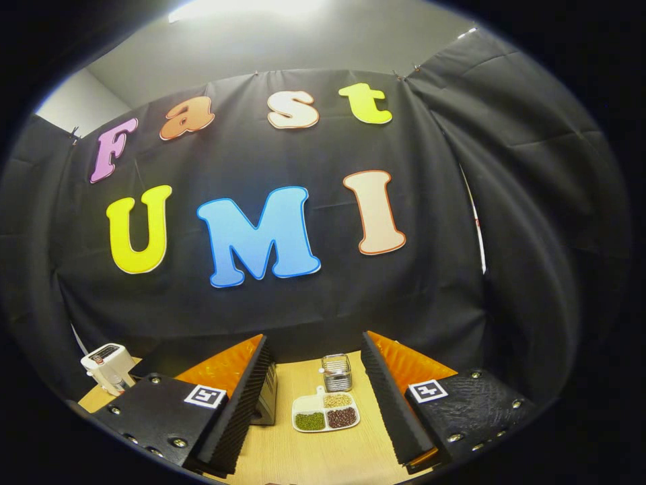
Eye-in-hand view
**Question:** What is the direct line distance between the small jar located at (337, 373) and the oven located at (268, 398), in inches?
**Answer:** Around 7.9 inches.

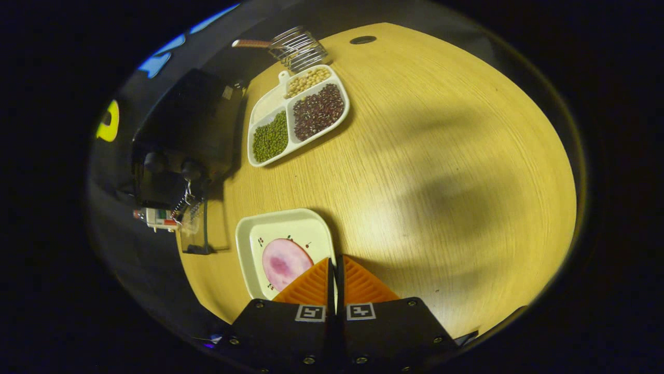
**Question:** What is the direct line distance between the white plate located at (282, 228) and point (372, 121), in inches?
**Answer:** Around 6.3 inches.

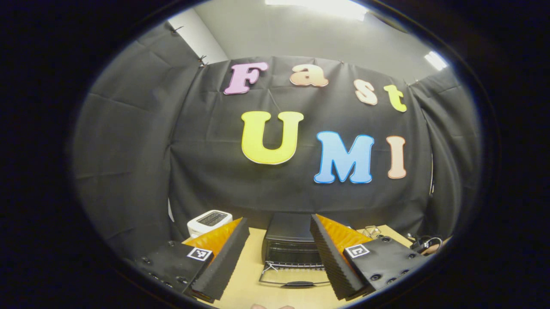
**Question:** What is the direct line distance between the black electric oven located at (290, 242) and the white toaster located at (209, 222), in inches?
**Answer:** Around 13.9 inches.

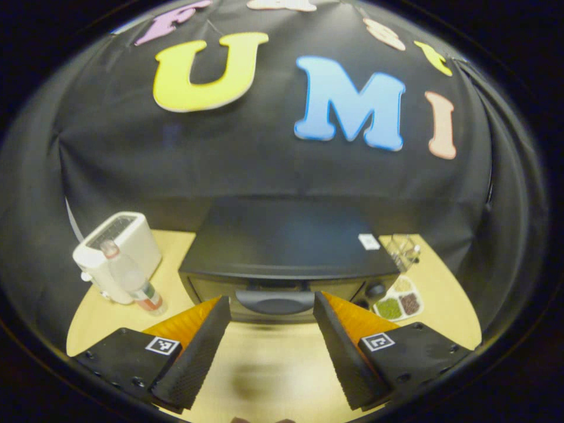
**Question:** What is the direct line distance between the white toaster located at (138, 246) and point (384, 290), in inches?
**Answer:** Around 20.7 inches.

